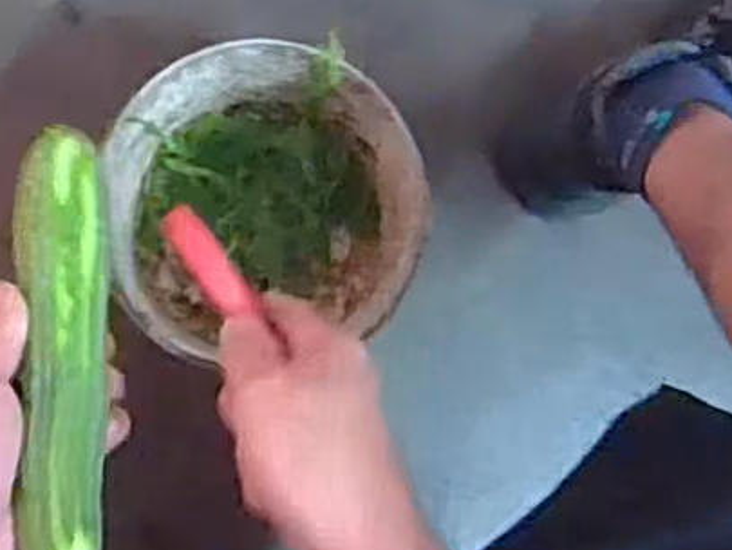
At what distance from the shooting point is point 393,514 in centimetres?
37.8

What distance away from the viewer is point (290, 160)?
795mm

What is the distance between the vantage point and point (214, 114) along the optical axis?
2.579 ft

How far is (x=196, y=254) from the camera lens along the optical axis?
46.3cm

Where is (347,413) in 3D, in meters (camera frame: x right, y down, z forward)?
(-0.007, 0.052, 0.401)

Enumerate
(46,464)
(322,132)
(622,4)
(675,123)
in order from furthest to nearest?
1. (622,4)
2. (322,132)
3. (675,123)
4. (46,464)

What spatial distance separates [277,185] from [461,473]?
27.6 cm

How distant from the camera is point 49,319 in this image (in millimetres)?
470

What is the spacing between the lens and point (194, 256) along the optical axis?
0.462 metres

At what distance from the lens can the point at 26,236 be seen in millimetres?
489

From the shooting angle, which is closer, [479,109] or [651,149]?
[651,149]

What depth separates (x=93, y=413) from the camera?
455 mm

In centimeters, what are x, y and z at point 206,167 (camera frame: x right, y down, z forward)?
(-11.6, -7.9, 78.2)

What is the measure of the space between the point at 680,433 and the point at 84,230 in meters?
0.281

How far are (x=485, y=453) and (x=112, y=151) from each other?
0.389m

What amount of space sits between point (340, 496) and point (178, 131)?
449 mm

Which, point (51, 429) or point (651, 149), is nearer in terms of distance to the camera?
point (51, 429)

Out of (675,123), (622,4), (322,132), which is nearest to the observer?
(675,123)

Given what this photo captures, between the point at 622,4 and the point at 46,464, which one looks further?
the point at 622,4

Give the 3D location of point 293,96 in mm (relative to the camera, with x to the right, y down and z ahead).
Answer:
(-52, -127, 764)

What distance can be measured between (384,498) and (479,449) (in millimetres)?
497

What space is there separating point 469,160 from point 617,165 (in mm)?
120

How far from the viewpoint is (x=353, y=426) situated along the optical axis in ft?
1.304
